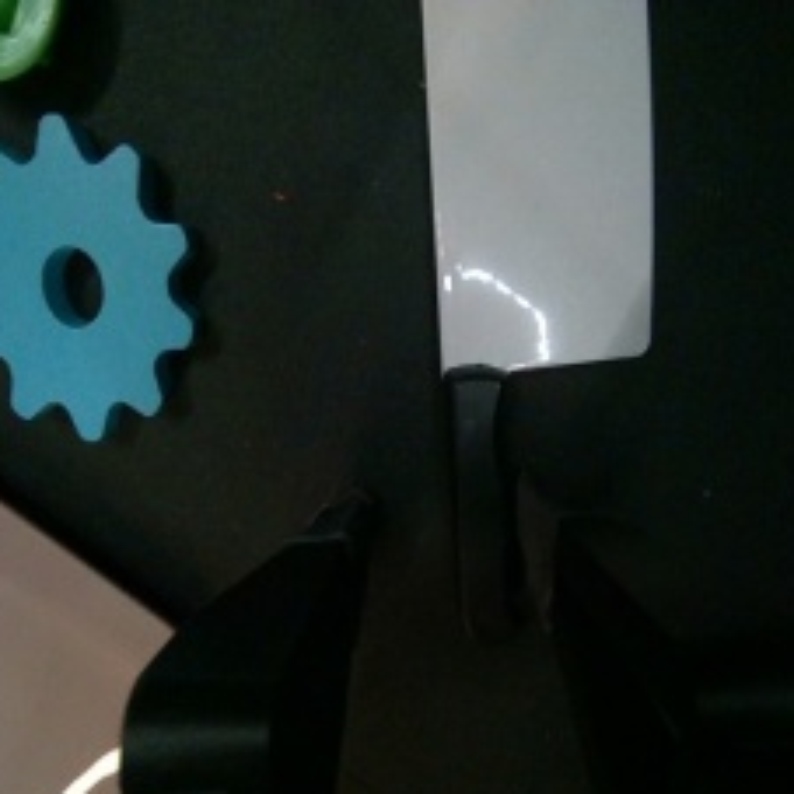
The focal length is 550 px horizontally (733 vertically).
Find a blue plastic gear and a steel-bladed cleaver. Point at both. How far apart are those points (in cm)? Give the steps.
Blue plastic gear: pixel (75, 274), depth: about 13.2 cm
Steel-bladed cleaver: pixel (536, 176), depth: about 13.3 cm
Gap in the image plane: about 11.3 cm
Depth gap = 13.3 - 13.2 = 0.1 cm
Distance = sqrt(gap in the image plane^2 + depth gap^2) = sqrt(11.3^2 + 0.1^2) = 11.3 cm
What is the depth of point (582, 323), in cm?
14.0
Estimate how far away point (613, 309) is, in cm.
14.0
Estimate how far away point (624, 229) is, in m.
0.136
